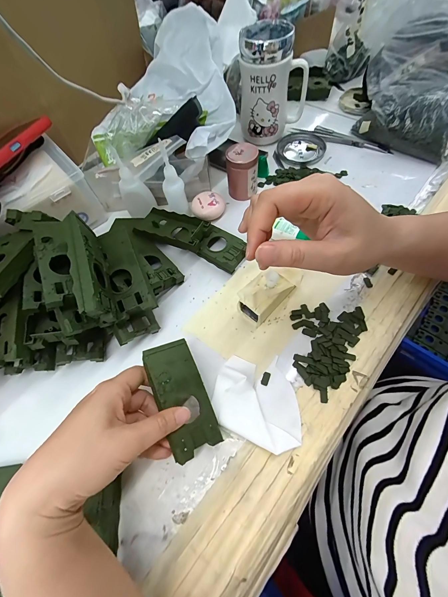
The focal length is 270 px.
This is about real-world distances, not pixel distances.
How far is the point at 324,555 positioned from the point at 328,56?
82.2 cm

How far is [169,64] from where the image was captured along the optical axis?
40.0 cm

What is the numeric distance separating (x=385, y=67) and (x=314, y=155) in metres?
0.19

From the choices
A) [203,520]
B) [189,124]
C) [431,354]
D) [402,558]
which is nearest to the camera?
[402,558]

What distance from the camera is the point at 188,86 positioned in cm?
39.9

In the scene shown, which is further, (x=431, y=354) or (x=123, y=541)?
(x=431, y=354)

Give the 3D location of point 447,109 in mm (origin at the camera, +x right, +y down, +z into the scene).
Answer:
(331, -280, 397)

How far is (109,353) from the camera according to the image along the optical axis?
0.32 meters

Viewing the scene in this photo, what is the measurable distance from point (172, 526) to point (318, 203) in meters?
0.29

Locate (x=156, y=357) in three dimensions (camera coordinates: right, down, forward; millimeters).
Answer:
(-64, 57, 255)

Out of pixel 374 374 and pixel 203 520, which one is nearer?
pixel 203 520

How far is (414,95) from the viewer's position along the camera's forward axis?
39.7 centimetres

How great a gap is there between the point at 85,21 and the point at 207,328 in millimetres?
509

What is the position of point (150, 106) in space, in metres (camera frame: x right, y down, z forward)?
(-0.108, -0.282, 0.395)

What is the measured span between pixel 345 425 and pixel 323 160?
402 mm

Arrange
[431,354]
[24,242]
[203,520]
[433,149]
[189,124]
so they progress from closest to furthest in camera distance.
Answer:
[203,520] → [24,242] → [189,124] → [433,149] → [431,354]

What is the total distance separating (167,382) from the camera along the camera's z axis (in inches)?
9.77

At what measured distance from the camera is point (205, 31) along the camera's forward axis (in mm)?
388

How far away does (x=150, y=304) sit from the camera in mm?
275

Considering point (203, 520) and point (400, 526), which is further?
point (203, 520)

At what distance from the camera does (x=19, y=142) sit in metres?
0.34

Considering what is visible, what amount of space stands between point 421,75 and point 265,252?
476mm

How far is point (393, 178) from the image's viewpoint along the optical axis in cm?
47.0
